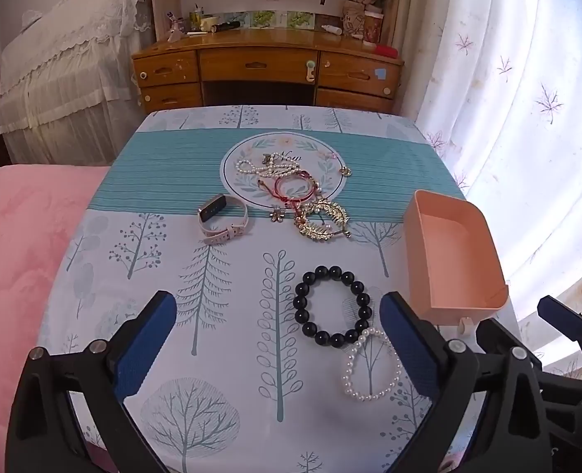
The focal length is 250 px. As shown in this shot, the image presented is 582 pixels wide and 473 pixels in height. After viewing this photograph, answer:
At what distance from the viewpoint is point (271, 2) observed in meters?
0.952

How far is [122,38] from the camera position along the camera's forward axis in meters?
0.737

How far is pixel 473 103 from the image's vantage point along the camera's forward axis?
1.386 ft

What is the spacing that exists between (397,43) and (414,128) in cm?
66.1

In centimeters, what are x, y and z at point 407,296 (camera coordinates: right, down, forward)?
(13.9, 7.3, 27.4)

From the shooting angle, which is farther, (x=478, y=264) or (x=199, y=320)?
(x=478, y=264)

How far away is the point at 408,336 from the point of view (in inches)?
3.30

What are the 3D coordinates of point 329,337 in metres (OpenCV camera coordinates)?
(0.038, 0.100, 0.235)

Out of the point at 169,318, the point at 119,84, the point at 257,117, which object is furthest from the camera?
the point at 119,84

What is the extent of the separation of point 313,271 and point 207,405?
18.8cm

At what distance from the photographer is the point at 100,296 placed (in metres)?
0.243

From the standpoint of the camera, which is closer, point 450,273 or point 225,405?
point 225,405

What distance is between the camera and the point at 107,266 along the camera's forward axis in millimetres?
268

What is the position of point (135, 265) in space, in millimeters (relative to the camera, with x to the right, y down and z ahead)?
(-194, 40, 274)

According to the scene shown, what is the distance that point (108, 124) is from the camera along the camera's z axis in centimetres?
92.8

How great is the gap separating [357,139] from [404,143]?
0.109 m

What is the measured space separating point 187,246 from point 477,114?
2.169ft

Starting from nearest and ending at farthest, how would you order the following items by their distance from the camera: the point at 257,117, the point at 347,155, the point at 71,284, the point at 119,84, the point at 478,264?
the point at 71,284
the point at 478,264
the point at 347,155
the point at 257,117
the point at 119,84

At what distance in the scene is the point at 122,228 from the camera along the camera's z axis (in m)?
0.305

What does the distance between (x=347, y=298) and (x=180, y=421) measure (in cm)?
21.9

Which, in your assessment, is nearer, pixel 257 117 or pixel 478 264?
pixel 478 264

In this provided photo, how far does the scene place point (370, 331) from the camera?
0.811 ft

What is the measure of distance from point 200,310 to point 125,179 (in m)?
0.282
